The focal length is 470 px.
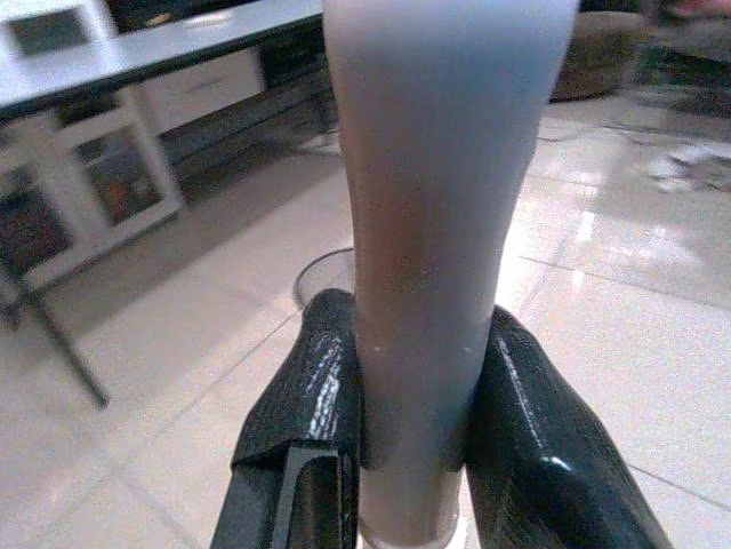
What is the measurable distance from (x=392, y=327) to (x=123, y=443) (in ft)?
3.53

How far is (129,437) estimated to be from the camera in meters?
0.96

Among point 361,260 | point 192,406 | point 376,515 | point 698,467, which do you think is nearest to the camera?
point 361,260

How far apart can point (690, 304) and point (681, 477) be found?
1.437 ft

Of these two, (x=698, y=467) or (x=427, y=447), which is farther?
(x=698, y=467)

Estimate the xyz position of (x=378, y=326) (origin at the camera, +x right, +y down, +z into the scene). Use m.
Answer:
(0.001, 0.007, 0.063)

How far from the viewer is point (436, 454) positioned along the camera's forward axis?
75 mm

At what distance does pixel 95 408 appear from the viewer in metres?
1.03

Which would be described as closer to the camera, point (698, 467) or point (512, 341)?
point (512, 341)

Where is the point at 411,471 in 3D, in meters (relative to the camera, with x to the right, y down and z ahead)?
(0.007, 0.032, 0.077)

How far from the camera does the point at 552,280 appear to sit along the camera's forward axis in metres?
1.16

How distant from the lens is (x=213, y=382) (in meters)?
1.05

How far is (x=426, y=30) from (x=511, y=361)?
48 mm

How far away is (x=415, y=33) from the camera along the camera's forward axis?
6.4cm

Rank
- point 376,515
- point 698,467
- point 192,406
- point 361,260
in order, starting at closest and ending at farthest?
1. point 361,260
2. point 376,515
3. point 698,467
4. point 192,406

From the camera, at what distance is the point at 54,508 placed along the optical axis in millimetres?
859

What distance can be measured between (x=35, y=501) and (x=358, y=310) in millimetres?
1100

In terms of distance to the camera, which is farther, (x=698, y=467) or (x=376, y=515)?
(x=698, y=467)

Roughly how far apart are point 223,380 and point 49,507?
14.74 inches

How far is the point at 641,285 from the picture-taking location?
3.628ft

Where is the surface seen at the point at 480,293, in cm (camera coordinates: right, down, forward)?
(1.4, 0.2, 6.1)

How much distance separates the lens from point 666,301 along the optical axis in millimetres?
1057
